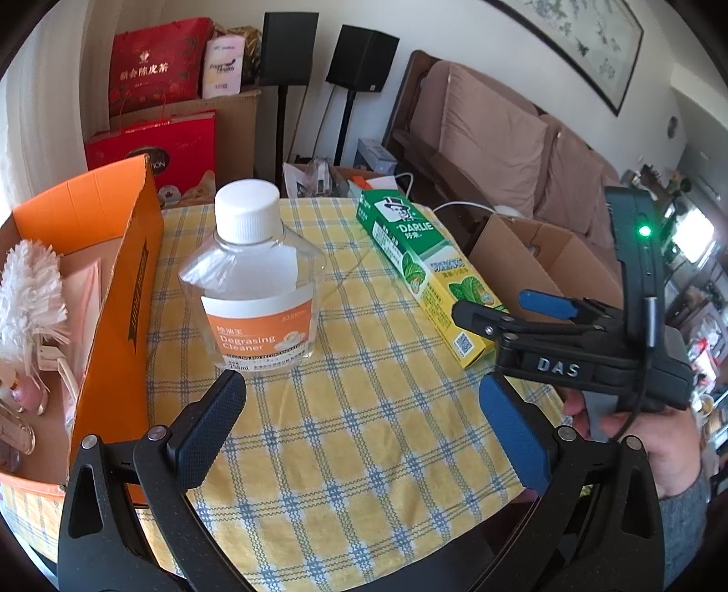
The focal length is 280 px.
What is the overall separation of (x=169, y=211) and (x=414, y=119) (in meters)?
0.931

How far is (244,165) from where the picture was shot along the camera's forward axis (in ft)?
2.006

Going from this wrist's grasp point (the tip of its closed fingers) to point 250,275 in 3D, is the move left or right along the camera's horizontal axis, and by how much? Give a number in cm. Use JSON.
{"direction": "left", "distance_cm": 4.9}

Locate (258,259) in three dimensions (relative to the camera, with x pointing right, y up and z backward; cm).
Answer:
(-4.5, 1.5, -11.8)

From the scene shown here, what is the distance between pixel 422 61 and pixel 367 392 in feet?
3.664

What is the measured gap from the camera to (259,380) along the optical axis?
18.8cm

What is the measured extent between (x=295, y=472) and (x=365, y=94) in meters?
1.117

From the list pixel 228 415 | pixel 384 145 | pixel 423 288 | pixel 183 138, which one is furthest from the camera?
pixel 384 145

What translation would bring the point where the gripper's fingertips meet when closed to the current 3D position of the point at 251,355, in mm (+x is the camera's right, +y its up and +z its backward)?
(-66, -3, -27)

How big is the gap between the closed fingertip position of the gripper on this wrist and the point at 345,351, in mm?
93

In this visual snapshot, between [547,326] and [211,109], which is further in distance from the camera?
[211,109]

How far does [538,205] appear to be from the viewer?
3.590 ft

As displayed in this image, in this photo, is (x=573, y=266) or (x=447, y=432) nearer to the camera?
(x=447, y=432)

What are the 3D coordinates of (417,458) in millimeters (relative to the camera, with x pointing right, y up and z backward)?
(40, -117, -171)

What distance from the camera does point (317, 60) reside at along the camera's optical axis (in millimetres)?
697

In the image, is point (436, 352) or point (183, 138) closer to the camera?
point (436, 352)

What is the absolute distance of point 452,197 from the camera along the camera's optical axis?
584 mm

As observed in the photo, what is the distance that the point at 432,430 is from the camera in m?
0.188

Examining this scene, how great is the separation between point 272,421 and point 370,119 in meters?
1.095

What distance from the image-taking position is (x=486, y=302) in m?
0.237

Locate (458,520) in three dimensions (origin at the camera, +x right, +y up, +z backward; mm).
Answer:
(68, -157, -139)

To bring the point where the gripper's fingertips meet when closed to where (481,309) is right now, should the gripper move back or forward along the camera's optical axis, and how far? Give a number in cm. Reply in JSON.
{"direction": "forward", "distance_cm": 2.9}

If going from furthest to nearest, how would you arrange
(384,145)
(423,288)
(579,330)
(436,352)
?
(384,145), (423,288), (436,352), (579,330)

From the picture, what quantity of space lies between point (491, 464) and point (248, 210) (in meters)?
0.232

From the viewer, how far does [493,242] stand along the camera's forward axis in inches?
13.80

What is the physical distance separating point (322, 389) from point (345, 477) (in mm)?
67

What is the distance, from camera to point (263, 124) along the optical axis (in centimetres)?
76.4
